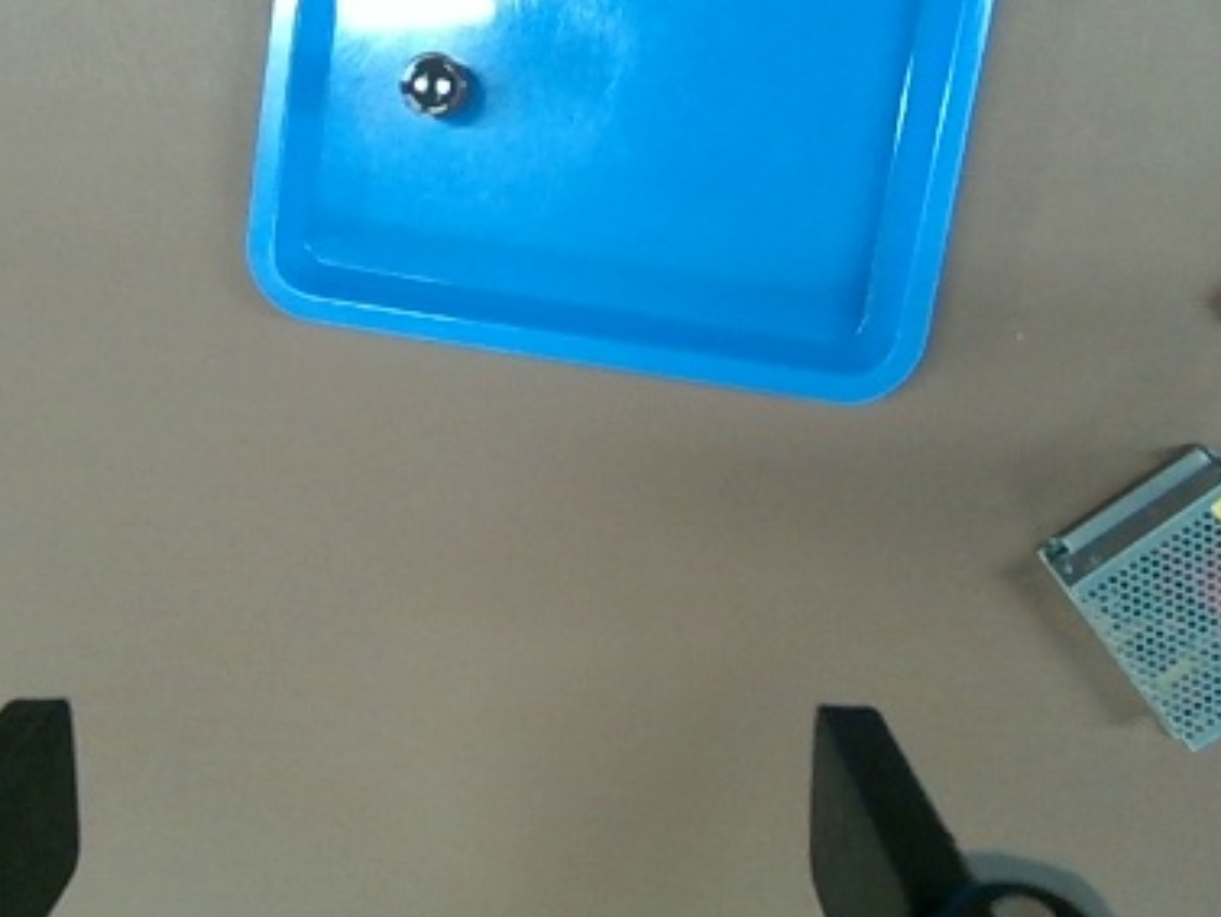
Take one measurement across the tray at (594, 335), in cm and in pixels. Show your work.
True span: about 33.5 cm
Opposite edges: (271, 28), (969, 135)
Span in pixels = sqrt((969 - 271)^2 + (135 - 28)^2) = 706 px
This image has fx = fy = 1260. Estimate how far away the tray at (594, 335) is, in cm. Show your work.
Depth = focal length * true span / span in pixels = 1260 * 33.5 / 706 = 59.8 cm
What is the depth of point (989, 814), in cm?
67.0
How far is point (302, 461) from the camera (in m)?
0.658
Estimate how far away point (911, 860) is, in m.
0.116
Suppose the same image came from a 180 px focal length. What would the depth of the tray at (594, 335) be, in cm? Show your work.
Depth = focal length * true span / span in pixels = 180 * 33.5 / 706 = 8.5 cm
